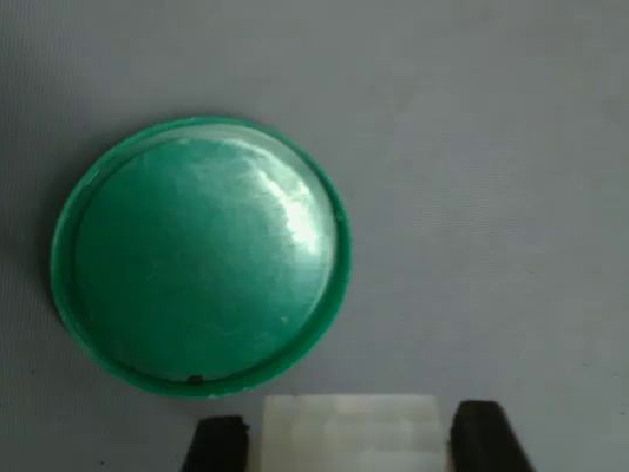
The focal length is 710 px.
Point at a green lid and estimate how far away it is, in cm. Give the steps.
Location: (202, 244)
Endpoints: (97, 361), (305, 153)
Apparent size = √((305 − 97)² + (361 − 153)²) = 294 px
Physical size ≈ 8.9 cm
Depth = focal length × physical size / apparent size = 710 × 8.9 / 294 = 21.5 cm
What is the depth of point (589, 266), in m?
0.26
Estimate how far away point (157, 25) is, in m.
0.21
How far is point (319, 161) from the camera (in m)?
0.23
